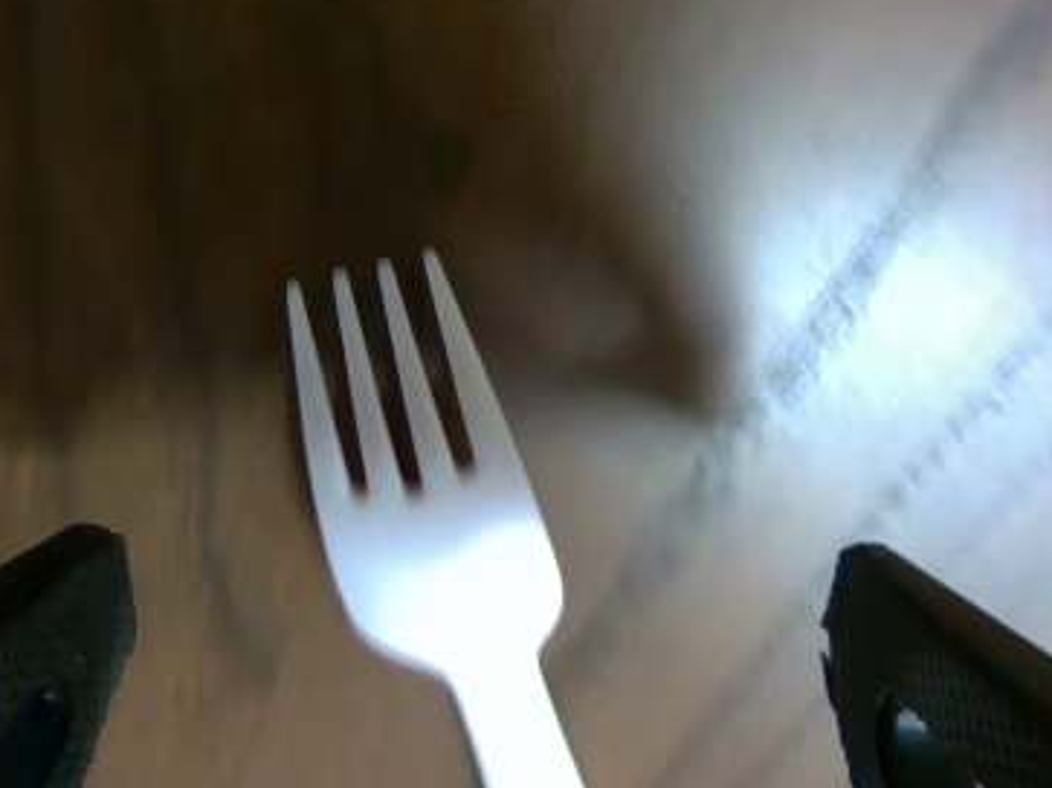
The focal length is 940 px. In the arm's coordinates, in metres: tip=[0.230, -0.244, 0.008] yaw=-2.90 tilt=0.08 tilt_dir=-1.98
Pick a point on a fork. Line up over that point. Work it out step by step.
Fork: at (439, 548)
Where the gripper would land: (464, 492)
Gap right in the image: about -0.003 m
Gap up in the image: about -0.008 m
Image right, in the arm's axes = (cos(yaw), sin(yaw)) = (cos(-2.90), sin(-2.90)) = (-0.971, -0.239)
Image up, in the arm's axes = (-sin(yaw), cos(yaw)) = (0.239, -0.971)
Move = gap right * image right + gap up * image up = -0.003 * (-0.971, -0.239) + (-0.008) * (0.239, -0.971) = (0.001, 0.008) m
Target = tip + move = (0.230, -0.244) + (0.001, 0.008) = (0.231, -0.236) m
Length of the move = sqrt(0.001^2 + 0.008^2) = 0.008 m
Lined up before the move (within 0.02 m)? 0.008 < 0.02, so yes
